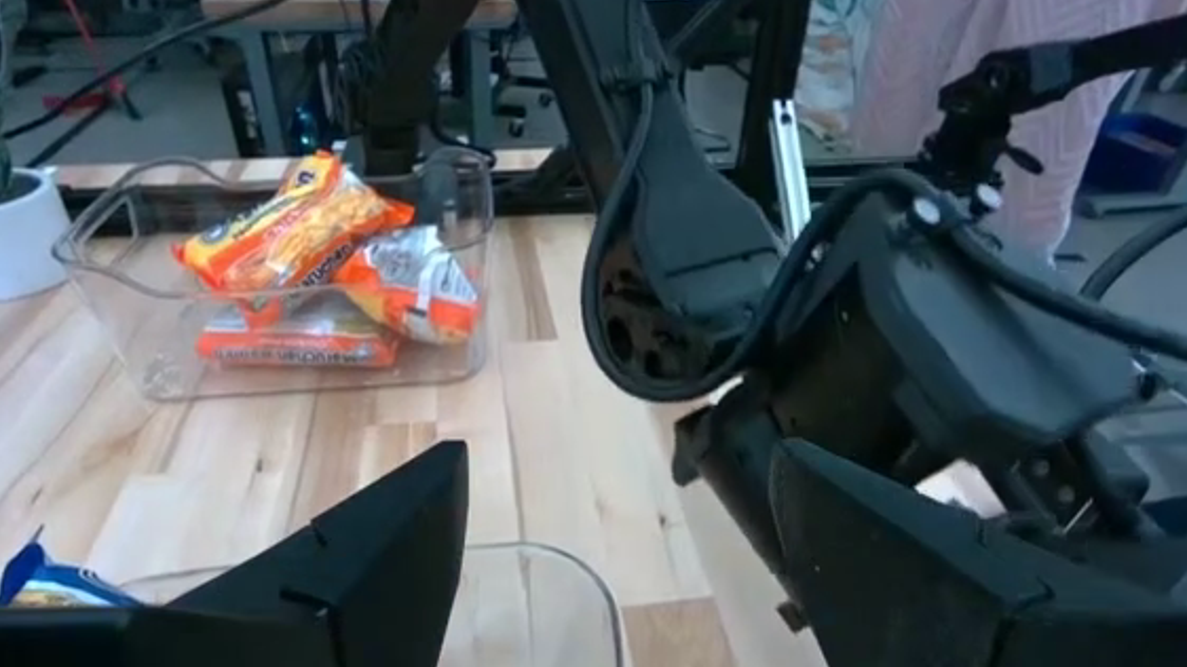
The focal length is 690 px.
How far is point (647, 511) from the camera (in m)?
0.383
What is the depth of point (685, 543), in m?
0.366
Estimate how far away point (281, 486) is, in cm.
39.2
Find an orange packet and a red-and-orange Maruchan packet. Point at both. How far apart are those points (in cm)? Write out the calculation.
Orange packet: pixel (326, 336), depth ≈ 45.5 cm
Red-and-orange Maruchan packet: pixel (402, 279), depth ≈ 44.8 cm
Offset in the image plane ≈ 6.4 cm
Depth offset = 45.5 - 44.8 = 0.7 cm
Distance = sqrt(offset in the image plane^2 + depth offset^2) = sqrt(6.4^2 + 0.7^2) = 6.4 cm
